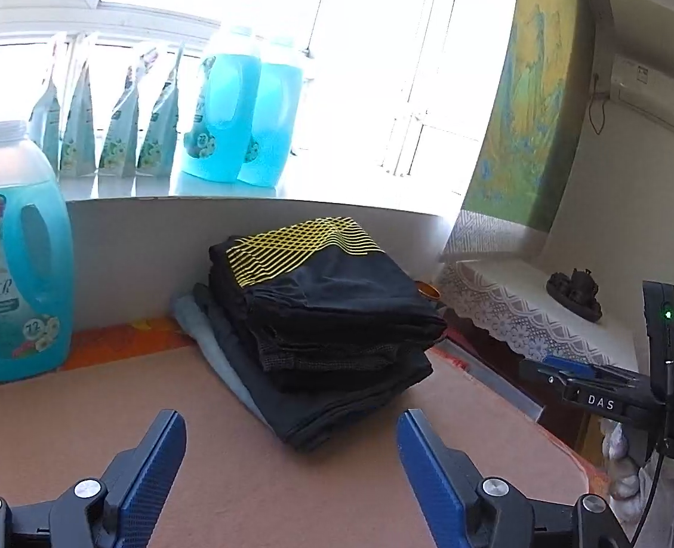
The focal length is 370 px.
Tell me the distance from the viewpoint to the point at <221, 382>. Roughly is fine. Answer: 0.41 m.
Tell me the distance from the viewpoint to the point at <414, 508>. Roughly is fine. Answer: 0.31 m.
Tell me the distance from the viewpoint to the translucent blue detergent bottle at <3, 274>. Roughly is fine. Answer: 0.24 m.
Tell me the distance from the viewpoint to the point at <338, 266>. Roughly is fine. Answer: 0.48 m.
Tell me the distance from the viewpoint to the point at <229, 166>. Roughly is fine. Answer: 0.60 m.
Tell me the distance from the viewpoint to the point at <455, 394>. Roughly is fine. Answer: 0.54 m.
Depth estimate for the point at <222, 385>, please. Roughly is fine. Answer: 0.40 m.
